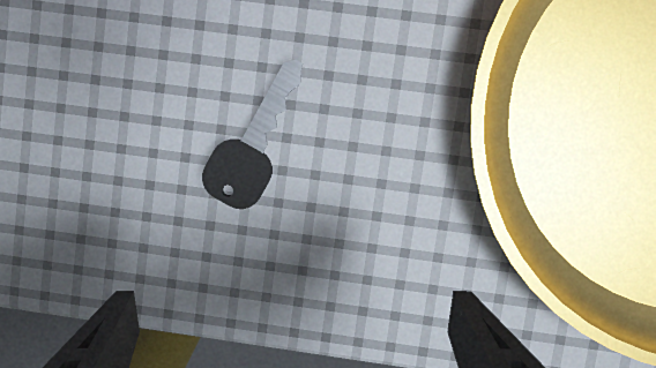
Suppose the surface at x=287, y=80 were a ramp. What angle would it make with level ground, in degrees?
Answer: around 0°
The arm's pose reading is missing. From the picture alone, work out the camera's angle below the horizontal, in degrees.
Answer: around 81°
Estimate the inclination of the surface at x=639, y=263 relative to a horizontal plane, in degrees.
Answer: around 0°
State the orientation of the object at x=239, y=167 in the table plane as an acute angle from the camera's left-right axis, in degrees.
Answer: around 60°
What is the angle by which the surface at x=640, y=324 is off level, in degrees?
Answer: around 35°
